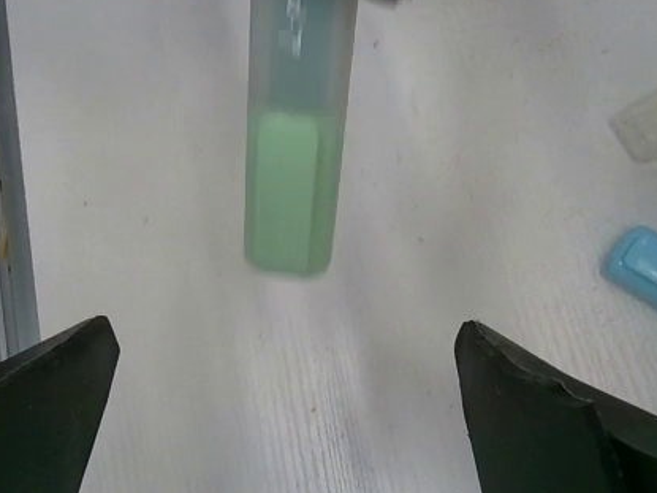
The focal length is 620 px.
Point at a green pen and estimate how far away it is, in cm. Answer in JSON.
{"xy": [301, 5], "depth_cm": 12.6}
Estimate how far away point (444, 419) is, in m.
0.251
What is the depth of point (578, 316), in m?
0.244
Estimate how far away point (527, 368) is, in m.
0.112
